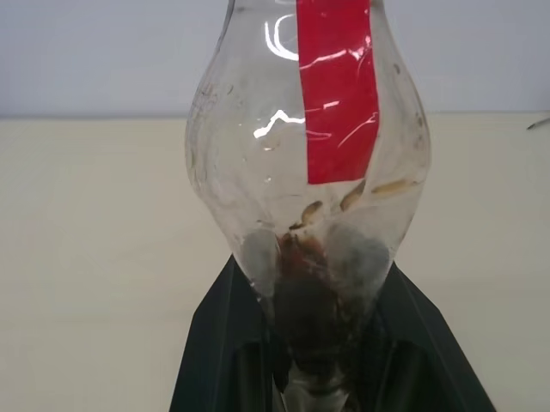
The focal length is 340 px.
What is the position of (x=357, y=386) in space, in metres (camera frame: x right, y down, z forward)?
(0.017, 0.038, 0.071)

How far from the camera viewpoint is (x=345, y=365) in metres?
0.068

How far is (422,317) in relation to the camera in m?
0.067

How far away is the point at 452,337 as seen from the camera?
0.065 m

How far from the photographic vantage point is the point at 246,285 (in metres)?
0.070

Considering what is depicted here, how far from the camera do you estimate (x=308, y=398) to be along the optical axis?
0.069 meters

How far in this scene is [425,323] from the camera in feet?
0.215

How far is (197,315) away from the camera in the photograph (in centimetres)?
6.8

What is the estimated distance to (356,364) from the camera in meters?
0.070

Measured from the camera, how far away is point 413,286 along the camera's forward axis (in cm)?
7.4
